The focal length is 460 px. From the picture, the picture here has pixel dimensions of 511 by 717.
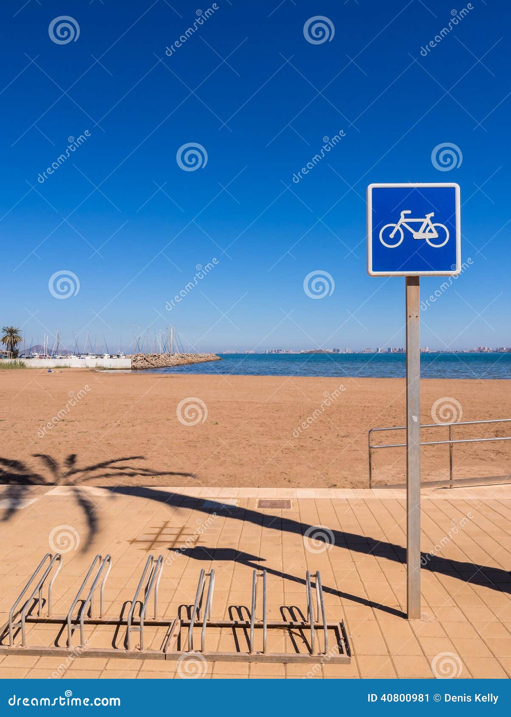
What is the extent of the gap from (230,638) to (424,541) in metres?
2.75

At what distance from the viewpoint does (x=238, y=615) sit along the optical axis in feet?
12.3

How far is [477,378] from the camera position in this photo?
40312 millimetres

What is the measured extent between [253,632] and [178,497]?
12.3 feet

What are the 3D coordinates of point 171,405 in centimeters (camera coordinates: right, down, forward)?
(-357, 201, 1933)

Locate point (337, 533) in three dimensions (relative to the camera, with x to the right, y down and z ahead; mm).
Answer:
(979, 2098, 5469)

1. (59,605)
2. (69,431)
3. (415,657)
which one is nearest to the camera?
(415,657)

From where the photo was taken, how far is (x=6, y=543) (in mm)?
5191

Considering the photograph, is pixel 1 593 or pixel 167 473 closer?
pixel 1 593

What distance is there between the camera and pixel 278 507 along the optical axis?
6.43 m

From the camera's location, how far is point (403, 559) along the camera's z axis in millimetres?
4785

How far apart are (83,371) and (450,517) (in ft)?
161

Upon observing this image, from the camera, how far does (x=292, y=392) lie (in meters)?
25.7

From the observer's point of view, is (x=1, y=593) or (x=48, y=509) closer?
(x=1, y=593)

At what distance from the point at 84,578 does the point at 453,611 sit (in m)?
3.34

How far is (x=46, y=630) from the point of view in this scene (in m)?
3.53

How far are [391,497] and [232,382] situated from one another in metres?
28.1

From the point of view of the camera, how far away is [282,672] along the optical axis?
307cm

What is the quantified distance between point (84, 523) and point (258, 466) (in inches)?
166

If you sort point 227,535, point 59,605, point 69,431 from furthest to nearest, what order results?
1. point 69,431
2. point 227,535
3. point 59,605

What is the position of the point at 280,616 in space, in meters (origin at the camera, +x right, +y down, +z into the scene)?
(0.20, 2.14, 3.77)

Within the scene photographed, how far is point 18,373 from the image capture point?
41312 millimetres

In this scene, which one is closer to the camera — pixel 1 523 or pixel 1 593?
pixel 1 593
